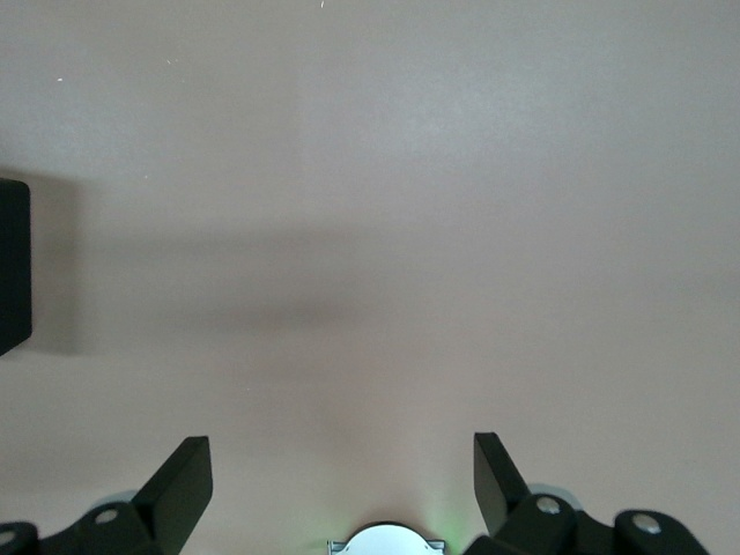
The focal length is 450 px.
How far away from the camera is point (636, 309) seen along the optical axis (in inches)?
24.15

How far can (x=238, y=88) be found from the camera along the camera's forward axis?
55.1 cm

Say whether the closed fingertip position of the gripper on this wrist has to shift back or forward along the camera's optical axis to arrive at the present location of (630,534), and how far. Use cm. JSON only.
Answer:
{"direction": "back", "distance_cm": 7.2}

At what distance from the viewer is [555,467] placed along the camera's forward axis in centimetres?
68.0

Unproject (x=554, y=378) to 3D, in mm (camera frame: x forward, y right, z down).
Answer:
(642, 261, 143)

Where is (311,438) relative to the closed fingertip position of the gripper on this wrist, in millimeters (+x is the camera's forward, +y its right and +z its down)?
(510, -82, 181)

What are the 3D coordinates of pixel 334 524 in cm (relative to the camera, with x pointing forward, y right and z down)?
(71.4, -6.1, 39.4)

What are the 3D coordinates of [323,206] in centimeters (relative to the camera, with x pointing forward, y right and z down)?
(58.6, -6.5, -9.5)

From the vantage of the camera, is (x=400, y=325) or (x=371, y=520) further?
(x=371, y=520)

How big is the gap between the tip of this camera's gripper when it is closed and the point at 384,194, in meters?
0.451

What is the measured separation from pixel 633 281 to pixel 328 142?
447 mm

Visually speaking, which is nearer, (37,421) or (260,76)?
(260,76)

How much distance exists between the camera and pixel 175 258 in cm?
60.8

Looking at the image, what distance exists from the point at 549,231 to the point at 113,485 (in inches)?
29.96

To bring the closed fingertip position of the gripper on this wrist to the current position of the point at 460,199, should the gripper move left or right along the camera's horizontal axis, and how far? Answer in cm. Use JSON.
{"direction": "right", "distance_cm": 12.5}

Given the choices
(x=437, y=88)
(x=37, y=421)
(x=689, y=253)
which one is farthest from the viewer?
(x=37, y=421)

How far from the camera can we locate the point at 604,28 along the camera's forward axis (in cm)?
52.7

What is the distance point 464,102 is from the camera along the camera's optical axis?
0.551 m

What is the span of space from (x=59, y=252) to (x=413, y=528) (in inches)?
26.33

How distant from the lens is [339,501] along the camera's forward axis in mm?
703

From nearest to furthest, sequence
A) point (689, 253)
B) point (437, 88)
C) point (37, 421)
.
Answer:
point (437, 88) → point (689, 253) → point (37, 421)

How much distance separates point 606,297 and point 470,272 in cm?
19.2

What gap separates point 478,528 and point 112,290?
0.663m

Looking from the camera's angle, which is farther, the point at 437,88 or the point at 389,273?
the point at 389,273

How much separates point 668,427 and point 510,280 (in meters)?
0.339

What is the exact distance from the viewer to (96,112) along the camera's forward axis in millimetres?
561

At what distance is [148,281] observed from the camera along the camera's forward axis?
61.6cm
